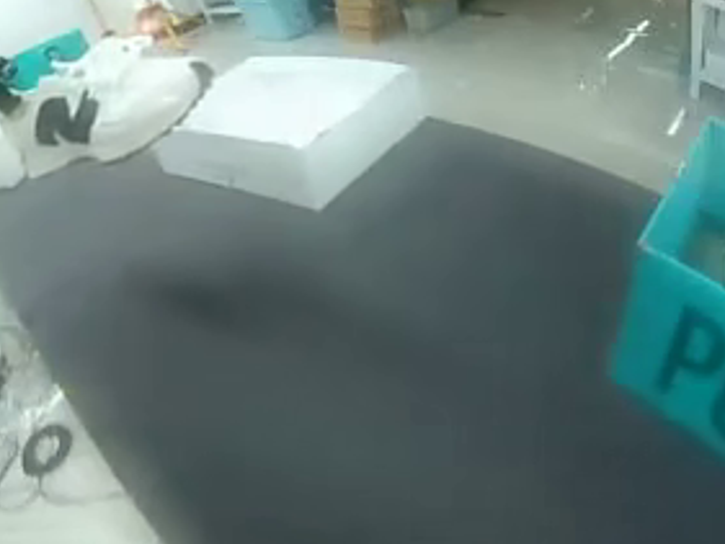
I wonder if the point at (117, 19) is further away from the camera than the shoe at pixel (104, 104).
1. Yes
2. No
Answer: 1
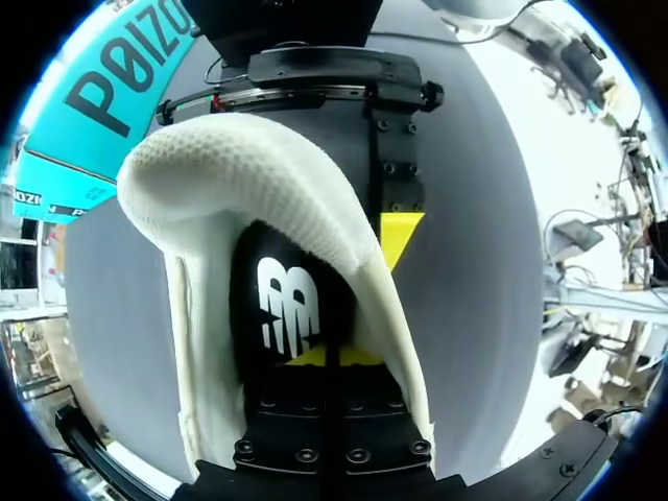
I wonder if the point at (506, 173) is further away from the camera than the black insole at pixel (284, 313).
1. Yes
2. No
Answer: 1
